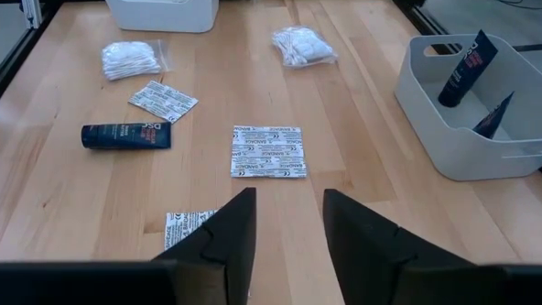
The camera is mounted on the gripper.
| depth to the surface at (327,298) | 10.7 inches |
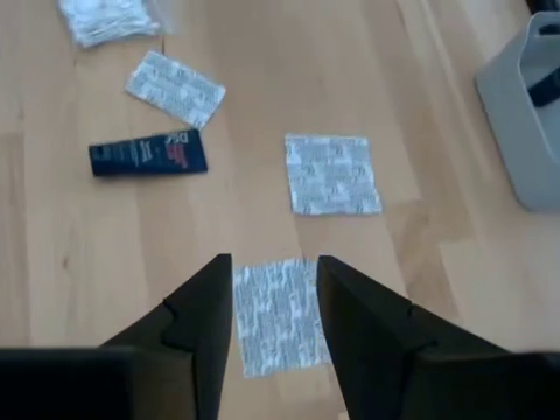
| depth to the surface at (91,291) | 11.9 inches |
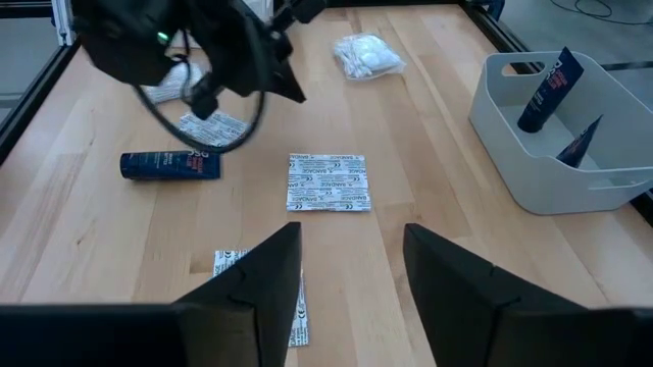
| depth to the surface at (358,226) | 13.4 inches |
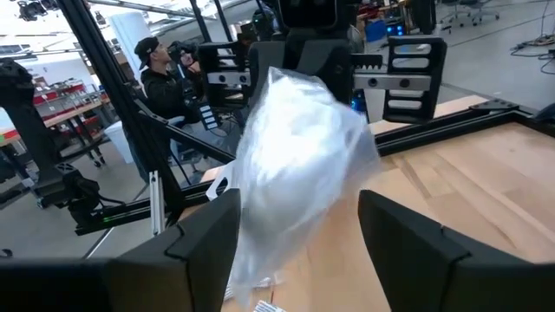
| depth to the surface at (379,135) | 24.3 inches |
